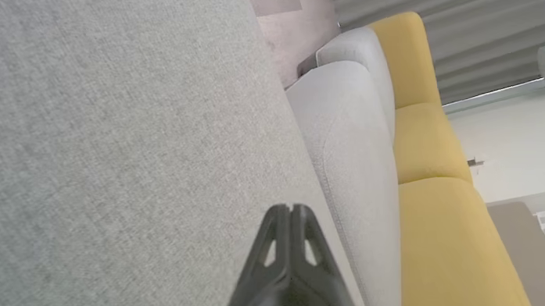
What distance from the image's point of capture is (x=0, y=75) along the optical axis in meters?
0.13

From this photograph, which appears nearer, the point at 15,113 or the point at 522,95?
the point at 15,113

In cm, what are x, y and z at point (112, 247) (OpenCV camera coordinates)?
(-6.4, 3.8, 15.2)

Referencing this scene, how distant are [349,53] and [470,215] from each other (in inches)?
34.05

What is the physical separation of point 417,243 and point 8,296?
1279 millimetres

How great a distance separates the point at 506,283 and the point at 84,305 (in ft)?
3.71

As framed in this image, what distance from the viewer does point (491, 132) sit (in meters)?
2.60

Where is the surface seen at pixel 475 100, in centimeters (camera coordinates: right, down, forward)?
(179.3, -46.7, 333.4)

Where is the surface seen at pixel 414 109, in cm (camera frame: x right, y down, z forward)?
(96.4, -29.5, 259.7)

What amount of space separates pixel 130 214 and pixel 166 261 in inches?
1.14

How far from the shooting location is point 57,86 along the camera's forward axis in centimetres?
15.2

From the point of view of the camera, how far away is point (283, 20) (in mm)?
1860

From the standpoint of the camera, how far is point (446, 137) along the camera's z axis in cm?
200.2

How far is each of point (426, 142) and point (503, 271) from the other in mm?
1041

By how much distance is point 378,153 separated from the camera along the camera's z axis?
3.416 ft

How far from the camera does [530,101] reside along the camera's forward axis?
284.7 centimetres

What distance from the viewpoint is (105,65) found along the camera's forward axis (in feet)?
0.58

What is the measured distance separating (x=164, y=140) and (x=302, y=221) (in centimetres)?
12.3

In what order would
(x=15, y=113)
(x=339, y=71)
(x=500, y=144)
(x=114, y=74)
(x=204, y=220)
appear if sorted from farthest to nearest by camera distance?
(x=500, y=144), (x=339, y=71), (x=204, y=220), (x=114, y=74), (x=15, y=113)

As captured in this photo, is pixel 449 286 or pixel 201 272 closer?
pixel 201 272

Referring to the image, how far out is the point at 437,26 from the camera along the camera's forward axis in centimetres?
330.6

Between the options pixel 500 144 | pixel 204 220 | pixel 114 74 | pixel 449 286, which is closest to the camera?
pixel 114 74

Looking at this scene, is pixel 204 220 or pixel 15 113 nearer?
pixel 15 113
